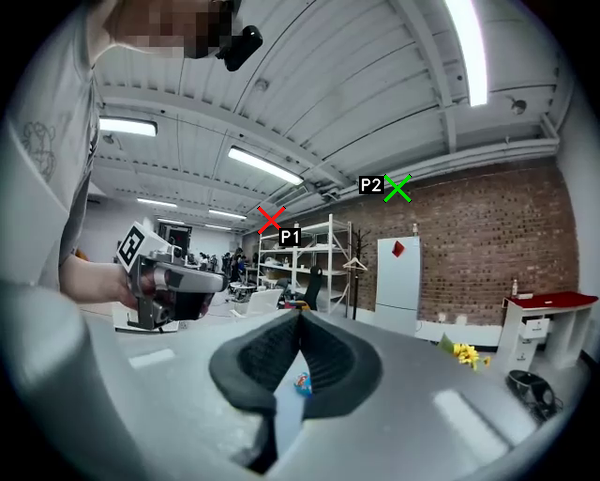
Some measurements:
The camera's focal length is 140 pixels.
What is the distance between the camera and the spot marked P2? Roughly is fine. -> 2.1 meters from the camera.
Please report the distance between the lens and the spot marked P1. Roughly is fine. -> The spot marked P1 sits about 5.3 meters away.
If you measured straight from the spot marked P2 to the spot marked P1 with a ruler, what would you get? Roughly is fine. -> That's roughly 4.3 meters.
